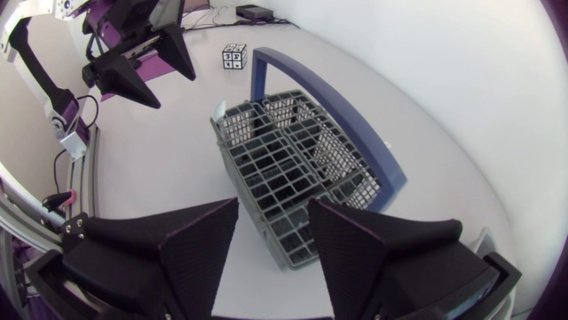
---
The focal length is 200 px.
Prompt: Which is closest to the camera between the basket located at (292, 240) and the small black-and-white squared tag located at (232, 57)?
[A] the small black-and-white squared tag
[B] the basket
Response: B

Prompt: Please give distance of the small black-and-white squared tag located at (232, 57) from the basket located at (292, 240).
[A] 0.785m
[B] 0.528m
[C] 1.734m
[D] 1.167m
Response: B

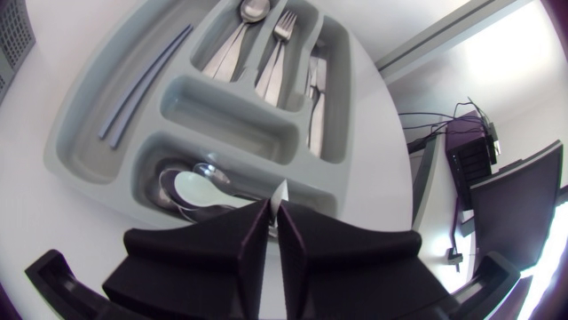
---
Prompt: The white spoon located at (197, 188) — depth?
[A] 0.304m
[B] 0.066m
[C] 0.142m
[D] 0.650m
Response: C

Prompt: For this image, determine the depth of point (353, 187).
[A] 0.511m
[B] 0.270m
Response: B

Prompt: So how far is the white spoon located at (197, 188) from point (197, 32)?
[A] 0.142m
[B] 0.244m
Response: A

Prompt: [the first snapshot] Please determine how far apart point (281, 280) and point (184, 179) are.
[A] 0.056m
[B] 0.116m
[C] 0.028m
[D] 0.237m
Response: D

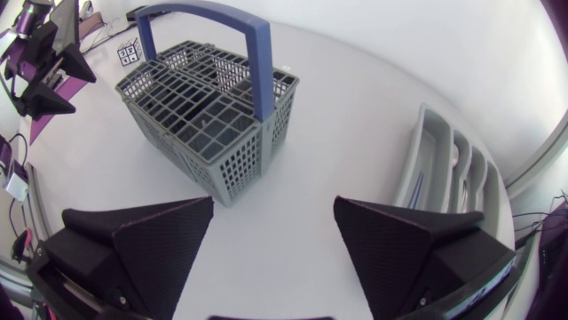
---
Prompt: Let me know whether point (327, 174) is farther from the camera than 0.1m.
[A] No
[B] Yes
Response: B

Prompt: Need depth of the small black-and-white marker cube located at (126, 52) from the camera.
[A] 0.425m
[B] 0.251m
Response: A

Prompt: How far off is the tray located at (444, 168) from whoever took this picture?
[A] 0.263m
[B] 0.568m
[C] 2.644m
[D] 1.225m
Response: A

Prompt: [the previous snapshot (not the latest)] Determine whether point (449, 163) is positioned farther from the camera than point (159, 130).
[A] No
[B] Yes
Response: B

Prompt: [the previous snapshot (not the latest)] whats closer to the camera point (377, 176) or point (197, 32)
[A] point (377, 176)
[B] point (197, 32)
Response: B

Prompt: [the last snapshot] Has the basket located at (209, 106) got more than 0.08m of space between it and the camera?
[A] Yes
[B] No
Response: A

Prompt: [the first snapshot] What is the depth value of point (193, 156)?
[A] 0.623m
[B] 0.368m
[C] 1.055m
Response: B

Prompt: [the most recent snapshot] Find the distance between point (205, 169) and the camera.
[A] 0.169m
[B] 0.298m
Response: A

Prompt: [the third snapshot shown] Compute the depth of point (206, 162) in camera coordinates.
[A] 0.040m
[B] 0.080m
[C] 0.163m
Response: C

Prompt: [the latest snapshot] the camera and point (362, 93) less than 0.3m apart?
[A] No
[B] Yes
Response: A

